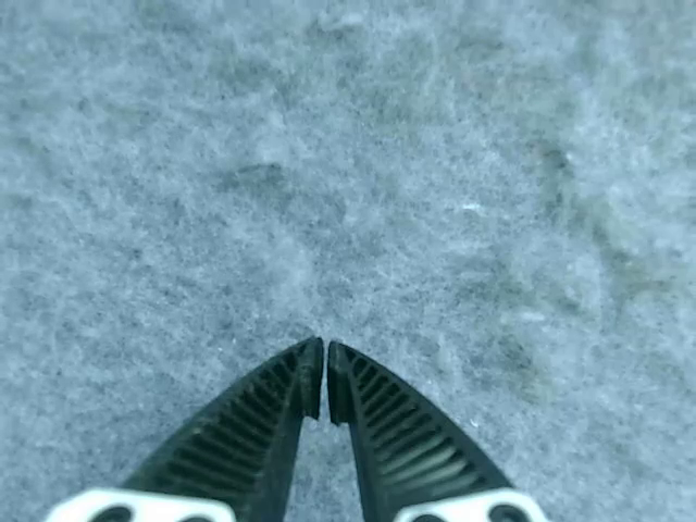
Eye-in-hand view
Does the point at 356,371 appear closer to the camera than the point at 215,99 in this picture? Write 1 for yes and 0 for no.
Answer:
1
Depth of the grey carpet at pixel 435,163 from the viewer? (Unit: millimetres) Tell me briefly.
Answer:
About 139 mm.
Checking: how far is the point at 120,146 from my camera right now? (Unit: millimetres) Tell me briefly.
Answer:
That's 143 mm.
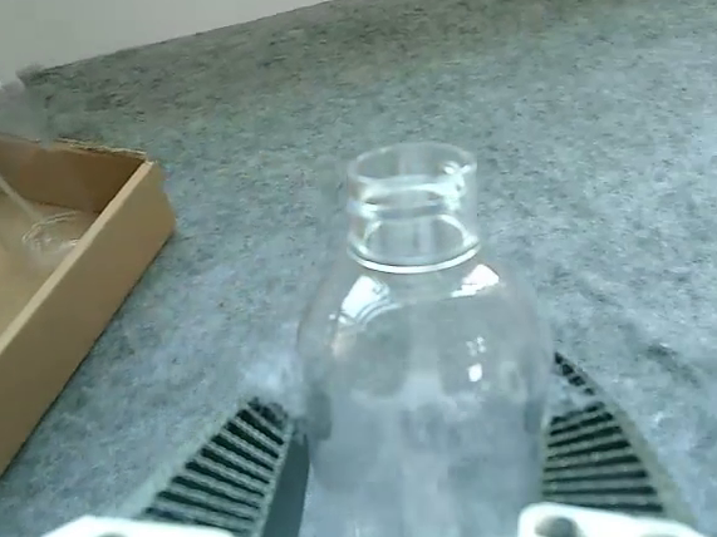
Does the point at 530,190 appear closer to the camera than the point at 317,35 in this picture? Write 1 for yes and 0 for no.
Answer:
1
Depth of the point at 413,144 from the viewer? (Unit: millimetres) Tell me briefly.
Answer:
About 323 mm.
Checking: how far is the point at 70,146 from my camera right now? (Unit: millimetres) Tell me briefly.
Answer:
That's 282 mm.
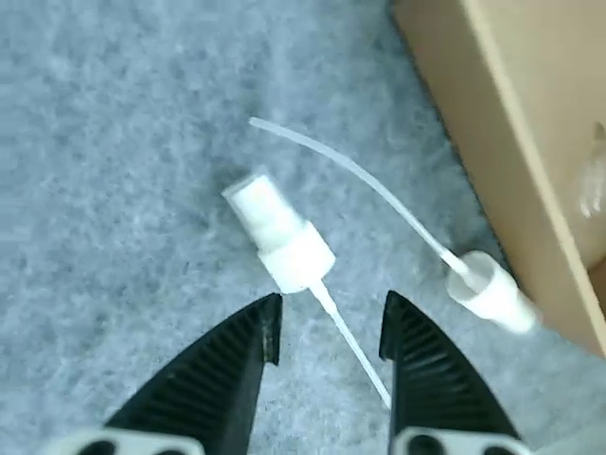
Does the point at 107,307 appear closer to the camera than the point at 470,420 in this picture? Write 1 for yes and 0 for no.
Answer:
0
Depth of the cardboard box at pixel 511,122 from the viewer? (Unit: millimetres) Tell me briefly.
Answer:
About 133 mm.
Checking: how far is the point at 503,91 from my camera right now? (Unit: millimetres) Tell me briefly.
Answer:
That's 130 mm.
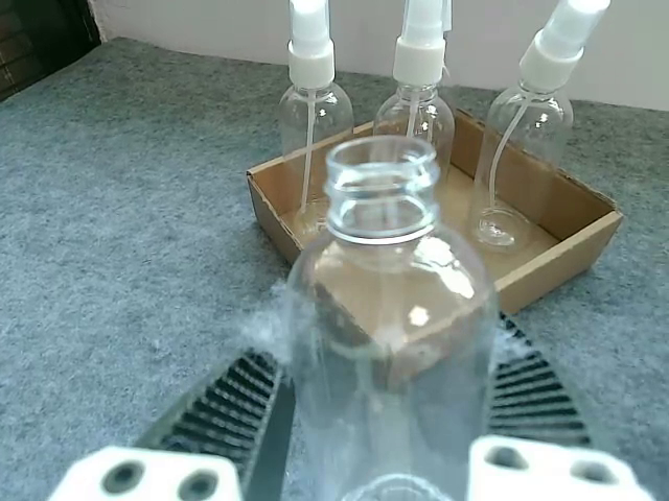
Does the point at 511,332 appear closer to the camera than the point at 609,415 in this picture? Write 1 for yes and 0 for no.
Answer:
1
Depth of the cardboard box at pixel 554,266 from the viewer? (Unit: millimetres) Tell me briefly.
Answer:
About 238 mm.
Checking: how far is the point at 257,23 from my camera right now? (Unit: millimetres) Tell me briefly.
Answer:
That's 463 mm.
